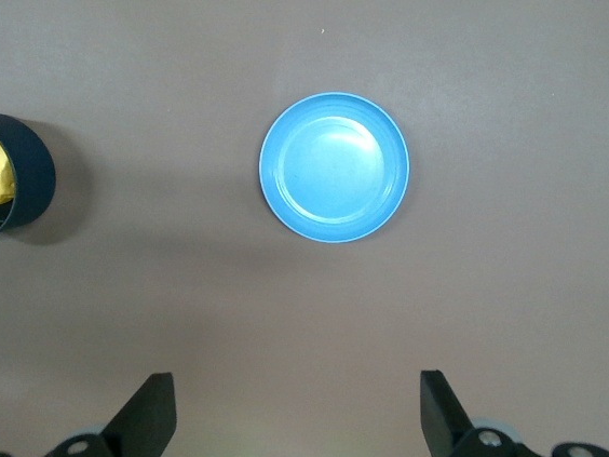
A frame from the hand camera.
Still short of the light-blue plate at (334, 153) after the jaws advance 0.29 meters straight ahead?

yes

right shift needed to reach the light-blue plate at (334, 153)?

yes

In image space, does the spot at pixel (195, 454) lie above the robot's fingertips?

no

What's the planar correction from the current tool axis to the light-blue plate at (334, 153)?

right: 0.026 meters / up: 0.110 meters

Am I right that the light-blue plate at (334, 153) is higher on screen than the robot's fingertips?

yes

